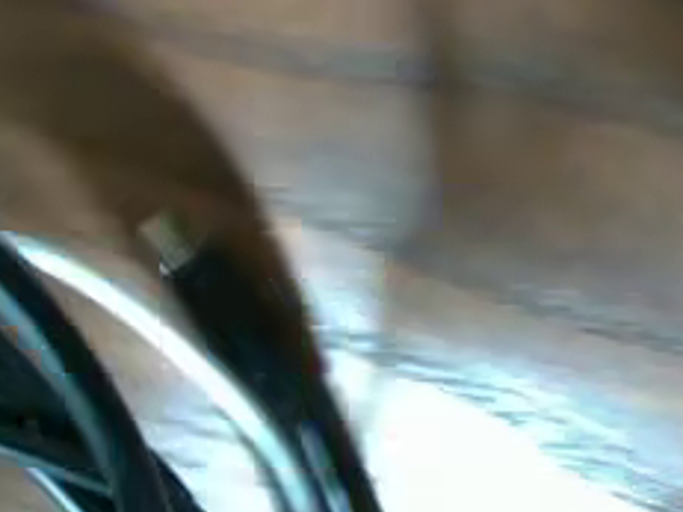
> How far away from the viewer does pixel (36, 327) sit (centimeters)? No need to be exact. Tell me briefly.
Approximately 13cm.
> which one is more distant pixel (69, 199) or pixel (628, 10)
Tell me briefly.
Pixel (69, 199), by depth.
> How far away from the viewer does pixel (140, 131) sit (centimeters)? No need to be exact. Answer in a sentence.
I'd estimate 13cm.
